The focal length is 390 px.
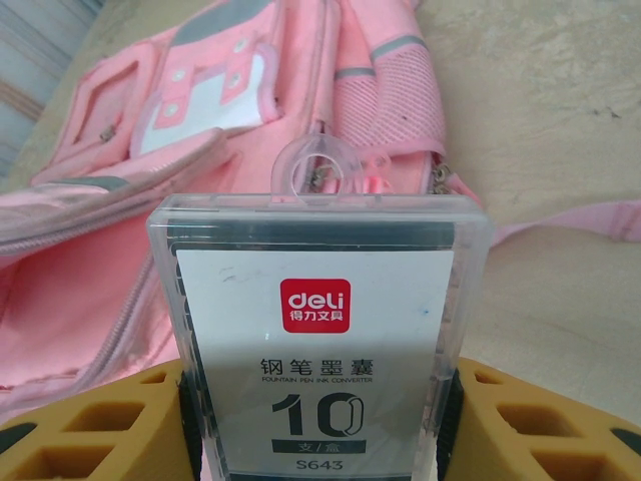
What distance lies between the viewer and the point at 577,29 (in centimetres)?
26.5

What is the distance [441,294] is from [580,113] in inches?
9.37

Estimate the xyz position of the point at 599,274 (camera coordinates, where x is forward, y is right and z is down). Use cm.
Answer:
(20.4, 14.6, 1.8)

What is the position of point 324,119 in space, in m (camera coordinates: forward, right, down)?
(0.227, 0.001, -0.070)

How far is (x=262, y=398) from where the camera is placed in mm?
81

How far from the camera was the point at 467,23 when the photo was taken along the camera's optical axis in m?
0.31

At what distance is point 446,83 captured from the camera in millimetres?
295

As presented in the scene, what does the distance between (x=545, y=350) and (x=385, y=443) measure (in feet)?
0.51

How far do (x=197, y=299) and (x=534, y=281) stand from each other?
0.20m

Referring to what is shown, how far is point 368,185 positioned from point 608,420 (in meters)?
0.17

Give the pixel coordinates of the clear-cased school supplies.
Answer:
[321, 332]

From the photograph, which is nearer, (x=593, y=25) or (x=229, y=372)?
(x=229, y=372)

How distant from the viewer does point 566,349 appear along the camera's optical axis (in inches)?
7.80

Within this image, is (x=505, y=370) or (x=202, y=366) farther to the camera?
(x=505, y=370)

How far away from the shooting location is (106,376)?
0.21 metres

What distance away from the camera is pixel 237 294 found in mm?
71

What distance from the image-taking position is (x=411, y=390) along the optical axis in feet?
0.26
